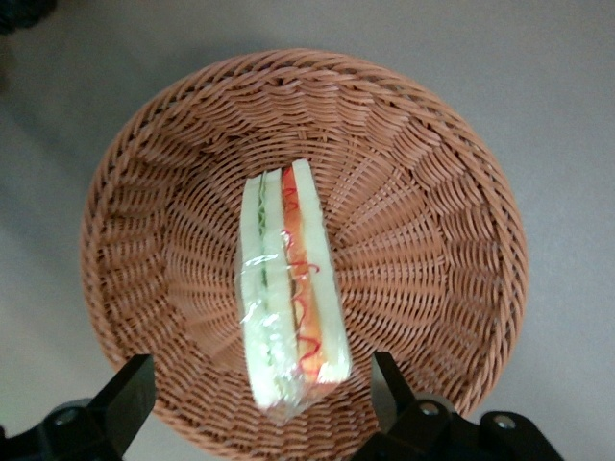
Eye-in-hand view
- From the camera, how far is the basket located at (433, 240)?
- I'd say 263 millimetres.
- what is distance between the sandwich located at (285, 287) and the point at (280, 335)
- I'd say 26 millimetres.
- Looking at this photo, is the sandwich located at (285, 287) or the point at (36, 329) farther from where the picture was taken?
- That's the point at (36, 329).
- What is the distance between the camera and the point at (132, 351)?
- Roughly 275 millimetres.
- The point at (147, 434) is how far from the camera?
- That's 354 millimetres.
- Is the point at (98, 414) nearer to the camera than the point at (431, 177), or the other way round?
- It's the point at (98, 414).
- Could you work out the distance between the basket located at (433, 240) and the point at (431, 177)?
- About 48 millimetres, straight-line.
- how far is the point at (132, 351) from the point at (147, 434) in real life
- It comes to 133 millimetres.
